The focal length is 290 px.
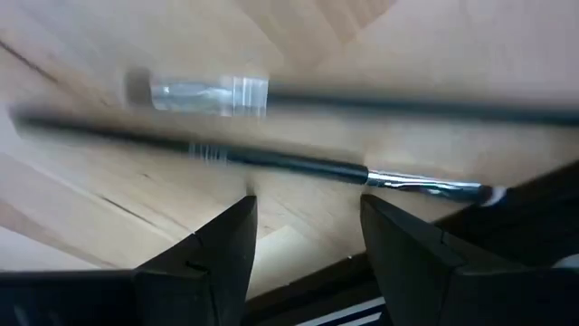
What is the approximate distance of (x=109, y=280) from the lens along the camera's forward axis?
34mm

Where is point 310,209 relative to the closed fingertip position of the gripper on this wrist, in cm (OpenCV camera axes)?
(-0.1, 0.2, 1.5)

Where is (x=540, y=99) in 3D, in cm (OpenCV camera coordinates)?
(8.0, -1.9, 9.1)

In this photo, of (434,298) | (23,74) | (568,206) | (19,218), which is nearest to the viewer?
(434,298)

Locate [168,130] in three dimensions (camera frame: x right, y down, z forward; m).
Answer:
(-0.041, -0.010, 0.100)

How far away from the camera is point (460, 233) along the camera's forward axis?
0.125 metres

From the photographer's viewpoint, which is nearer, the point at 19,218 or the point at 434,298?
the point at 434,298

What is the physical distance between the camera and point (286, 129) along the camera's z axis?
0.327 ft

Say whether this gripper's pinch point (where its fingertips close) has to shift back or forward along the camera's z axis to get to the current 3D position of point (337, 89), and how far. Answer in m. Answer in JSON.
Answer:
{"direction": "back", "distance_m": 0.019}

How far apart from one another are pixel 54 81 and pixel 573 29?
148 millimetres

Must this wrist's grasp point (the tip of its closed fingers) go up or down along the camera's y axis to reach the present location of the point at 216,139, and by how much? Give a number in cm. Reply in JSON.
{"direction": "up", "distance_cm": 2.6}

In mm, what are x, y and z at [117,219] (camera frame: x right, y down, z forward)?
(-78, 27, 133)

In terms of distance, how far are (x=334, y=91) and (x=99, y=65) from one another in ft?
0.229

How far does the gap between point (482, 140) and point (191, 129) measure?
3.97 inches

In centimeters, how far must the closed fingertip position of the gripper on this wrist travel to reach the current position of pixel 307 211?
1.6

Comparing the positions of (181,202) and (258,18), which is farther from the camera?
(181,202)

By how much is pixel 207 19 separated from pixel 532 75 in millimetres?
95

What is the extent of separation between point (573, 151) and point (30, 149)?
196 mm

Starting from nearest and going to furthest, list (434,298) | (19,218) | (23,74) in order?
(434,298) < (23,74) < (19,218)

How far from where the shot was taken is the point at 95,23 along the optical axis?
0.077 metres

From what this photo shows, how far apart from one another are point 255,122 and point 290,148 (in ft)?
0.052

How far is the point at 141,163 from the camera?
4.32 inches

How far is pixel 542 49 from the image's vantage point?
0.267 feet

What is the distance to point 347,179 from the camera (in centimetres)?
11.0

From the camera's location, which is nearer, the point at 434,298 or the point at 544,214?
the point at 434,298

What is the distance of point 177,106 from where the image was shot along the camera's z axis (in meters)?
0.094

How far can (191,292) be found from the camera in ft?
0.162
